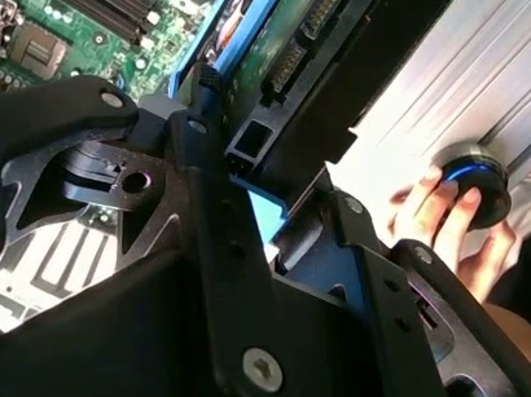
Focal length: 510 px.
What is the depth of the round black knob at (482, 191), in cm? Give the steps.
Physical size ≈ 7.6 cm
Opposite edges: (455, 143), (500, 221)
Size in the image = √((500 - 455)² + (221 - 143)²) = 90 px
Depth = focal length × physical size / size in the image = 510 × 7.6 / 90 = 43.1 cm
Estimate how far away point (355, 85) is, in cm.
11.3
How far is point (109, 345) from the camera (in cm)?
6.6
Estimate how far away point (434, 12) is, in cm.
10.5
